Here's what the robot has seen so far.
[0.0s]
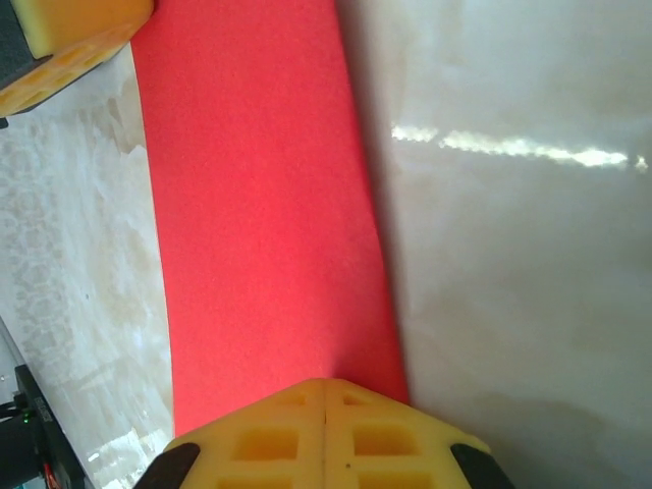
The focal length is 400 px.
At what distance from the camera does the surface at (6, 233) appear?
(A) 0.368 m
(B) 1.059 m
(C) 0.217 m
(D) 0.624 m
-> (A)
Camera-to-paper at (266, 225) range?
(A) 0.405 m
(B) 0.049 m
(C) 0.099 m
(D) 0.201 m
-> (C)
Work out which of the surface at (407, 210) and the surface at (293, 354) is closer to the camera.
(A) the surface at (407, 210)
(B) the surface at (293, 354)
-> (A)
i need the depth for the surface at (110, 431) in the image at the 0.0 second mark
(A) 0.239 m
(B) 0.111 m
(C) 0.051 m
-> (A)
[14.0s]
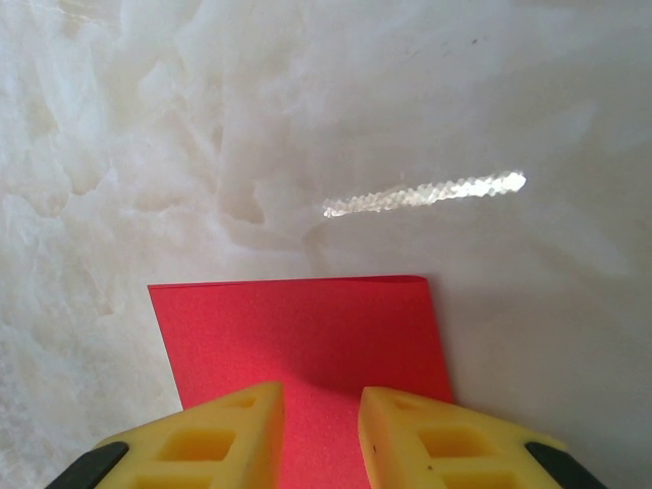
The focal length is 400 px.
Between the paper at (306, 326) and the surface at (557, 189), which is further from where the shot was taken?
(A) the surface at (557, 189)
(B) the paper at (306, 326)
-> (B)
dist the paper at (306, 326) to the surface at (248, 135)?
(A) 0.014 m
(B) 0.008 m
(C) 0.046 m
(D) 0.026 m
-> (C)
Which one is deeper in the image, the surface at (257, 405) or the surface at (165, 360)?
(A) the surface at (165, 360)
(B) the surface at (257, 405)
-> (A)
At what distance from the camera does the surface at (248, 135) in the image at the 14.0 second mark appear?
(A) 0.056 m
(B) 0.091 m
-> (B)
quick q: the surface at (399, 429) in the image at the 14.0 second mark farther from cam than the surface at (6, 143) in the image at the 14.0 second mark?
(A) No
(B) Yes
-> (A)
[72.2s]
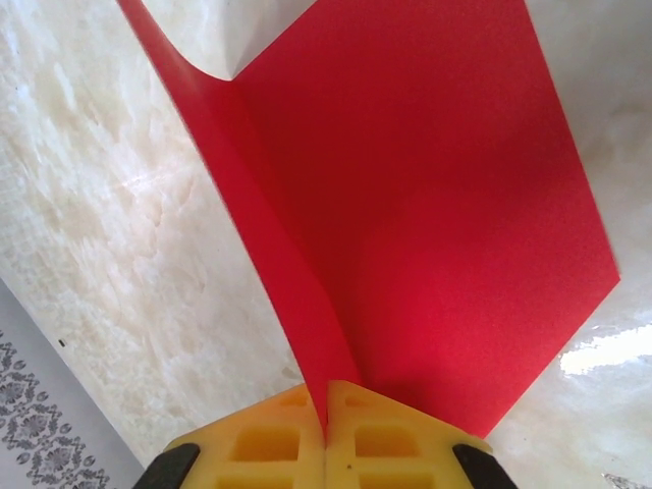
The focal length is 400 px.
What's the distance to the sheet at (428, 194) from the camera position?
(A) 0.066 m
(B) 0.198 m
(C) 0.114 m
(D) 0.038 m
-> (C)
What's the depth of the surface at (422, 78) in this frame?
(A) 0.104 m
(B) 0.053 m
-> (A)
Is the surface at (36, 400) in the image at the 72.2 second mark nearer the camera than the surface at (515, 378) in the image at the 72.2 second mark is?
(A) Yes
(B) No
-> (B)
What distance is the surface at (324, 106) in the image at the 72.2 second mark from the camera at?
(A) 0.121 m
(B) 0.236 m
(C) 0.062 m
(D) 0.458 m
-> (A)
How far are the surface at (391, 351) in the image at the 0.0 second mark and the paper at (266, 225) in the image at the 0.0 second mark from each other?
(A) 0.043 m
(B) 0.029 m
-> (A)
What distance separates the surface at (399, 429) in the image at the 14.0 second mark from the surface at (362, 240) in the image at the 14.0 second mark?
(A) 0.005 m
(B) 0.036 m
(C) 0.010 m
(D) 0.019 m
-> (B)
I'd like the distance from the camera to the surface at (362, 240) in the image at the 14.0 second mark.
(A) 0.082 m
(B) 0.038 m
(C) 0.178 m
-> (A)
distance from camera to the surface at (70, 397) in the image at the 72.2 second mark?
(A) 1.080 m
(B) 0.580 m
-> (B)
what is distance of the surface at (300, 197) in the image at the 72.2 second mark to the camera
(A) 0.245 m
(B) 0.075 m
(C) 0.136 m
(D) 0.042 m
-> (C)
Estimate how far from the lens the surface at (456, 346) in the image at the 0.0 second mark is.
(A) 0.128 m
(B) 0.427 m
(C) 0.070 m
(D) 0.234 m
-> (C)
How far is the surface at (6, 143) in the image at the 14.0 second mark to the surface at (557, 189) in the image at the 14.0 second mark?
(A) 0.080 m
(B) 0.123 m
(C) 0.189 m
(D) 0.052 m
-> (C)
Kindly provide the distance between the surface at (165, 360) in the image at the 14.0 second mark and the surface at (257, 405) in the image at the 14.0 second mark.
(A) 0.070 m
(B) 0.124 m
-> (A)
